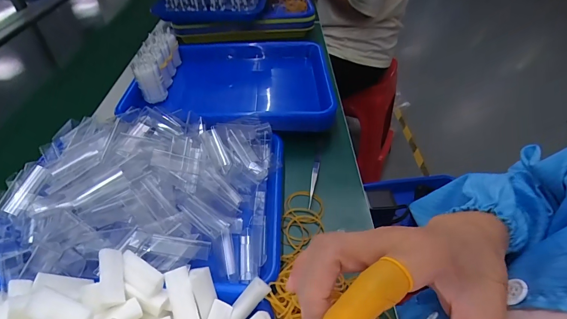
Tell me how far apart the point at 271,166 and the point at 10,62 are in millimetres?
2199

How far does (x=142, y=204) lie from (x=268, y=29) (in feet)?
1.967

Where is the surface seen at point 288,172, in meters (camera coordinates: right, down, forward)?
(0.007, 0.020, 0.489)

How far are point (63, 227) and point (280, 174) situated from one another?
0.245m

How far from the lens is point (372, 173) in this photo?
5.002 feet

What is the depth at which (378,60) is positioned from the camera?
111.3 cm

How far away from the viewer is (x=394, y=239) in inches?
7.00

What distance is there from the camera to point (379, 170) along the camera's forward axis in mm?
1537

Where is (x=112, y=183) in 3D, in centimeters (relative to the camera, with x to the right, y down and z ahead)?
(-17.6, 2.5, 31.5)

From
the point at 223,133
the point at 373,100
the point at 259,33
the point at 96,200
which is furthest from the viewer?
the point at 373,100

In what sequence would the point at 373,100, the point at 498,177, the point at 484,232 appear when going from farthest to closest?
the point at 373,100
the point at 498,177
the point at 484,232

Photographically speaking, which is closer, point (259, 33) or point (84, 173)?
point (84, 173)

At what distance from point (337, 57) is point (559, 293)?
101.6cm

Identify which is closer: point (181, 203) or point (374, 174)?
point (181, 203)

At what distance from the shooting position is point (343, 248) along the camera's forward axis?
168 mm

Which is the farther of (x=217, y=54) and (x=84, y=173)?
(x=217, y=54)

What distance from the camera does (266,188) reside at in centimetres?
41.2

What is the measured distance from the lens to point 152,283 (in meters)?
0.258

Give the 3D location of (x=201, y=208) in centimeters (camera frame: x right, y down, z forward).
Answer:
(-9.2, 5.5, 34.6)

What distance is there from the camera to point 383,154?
1.475 metres

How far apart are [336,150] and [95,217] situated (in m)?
0.333

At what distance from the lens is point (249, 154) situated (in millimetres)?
416
